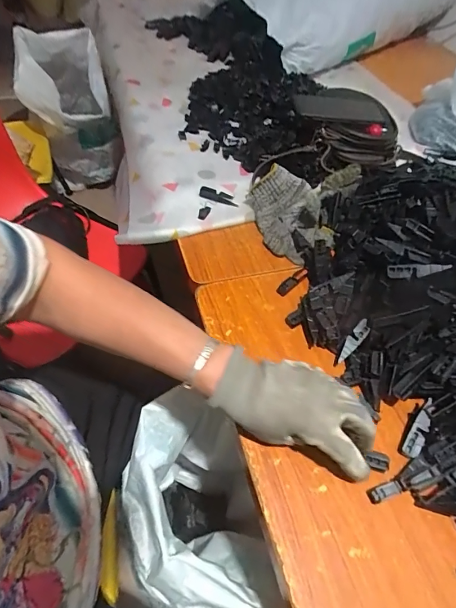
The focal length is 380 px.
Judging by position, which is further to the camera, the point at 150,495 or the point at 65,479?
the point at 150,495

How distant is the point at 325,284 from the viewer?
51.2 centimetres

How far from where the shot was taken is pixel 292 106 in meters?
0.776

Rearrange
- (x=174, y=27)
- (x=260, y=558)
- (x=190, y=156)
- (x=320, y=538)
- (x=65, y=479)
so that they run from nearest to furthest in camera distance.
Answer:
(x=320, y=538) → (x=65, y=479) → (x=260, y=558) → (x=190, y=156) → (x=174, y=27)

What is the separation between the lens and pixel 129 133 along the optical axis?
0.762 m

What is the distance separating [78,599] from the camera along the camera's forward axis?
0.343 meters

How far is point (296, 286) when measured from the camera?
0.534 meters

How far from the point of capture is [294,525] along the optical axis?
1.178ft

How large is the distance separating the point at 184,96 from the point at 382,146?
0.421 meters

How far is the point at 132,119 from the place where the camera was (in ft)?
2.518

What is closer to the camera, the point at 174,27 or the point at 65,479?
the point at 65,479

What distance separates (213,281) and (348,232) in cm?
20.2

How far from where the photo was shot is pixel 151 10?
1.064m

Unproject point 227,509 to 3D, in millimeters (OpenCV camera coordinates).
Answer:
(-1, 421, 788)

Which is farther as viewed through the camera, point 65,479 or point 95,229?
point 95,229

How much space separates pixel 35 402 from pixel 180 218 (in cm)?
32.2

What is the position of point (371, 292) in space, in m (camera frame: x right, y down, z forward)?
(0.180, -0.014, 0.481)

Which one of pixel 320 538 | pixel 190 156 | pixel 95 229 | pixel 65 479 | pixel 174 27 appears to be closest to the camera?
pixel 320 538

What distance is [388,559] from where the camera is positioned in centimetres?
34.9

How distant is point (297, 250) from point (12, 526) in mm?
449

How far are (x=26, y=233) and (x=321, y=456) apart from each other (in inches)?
14.07

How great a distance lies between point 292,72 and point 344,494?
0.882 meters

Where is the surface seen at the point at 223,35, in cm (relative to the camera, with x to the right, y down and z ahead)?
(-1.2, -68.8, 98.5)
